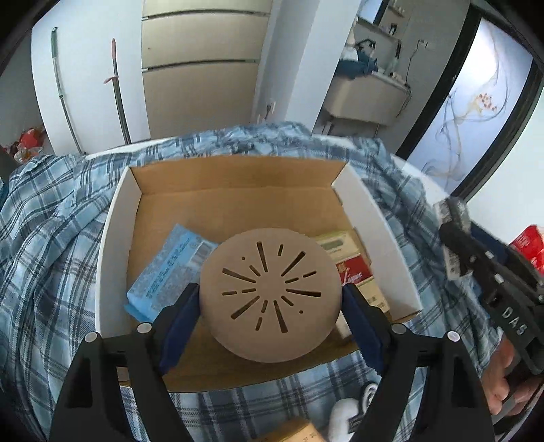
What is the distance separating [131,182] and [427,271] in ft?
1.140

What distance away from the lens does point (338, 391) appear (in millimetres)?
126

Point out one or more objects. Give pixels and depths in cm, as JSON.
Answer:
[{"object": "blue tissue pack", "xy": [170, 272], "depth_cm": 13.2}, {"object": "open cardboard box", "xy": [238, 201], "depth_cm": 21.0}]

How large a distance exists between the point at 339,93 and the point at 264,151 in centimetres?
121.7

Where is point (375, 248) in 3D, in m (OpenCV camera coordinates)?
(0.105, 0.019, 0.193)

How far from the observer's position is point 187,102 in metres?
0.769

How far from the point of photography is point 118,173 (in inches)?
7.54

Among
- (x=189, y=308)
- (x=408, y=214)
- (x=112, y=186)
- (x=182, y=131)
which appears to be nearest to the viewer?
(x=189, y=308)

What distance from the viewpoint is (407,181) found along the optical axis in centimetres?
24.9

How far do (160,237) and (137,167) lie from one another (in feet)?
0.237

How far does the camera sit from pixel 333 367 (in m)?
0.138

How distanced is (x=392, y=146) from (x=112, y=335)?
2.242m

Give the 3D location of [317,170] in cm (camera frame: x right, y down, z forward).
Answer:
(5.1, -6.6, 22.8)

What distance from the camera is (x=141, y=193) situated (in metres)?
0.186

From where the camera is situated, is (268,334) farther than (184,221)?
No

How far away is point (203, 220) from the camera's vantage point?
0.189 meters

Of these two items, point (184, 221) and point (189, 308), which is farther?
point (184, 221)

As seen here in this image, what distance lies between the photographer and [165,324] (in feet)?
0.232
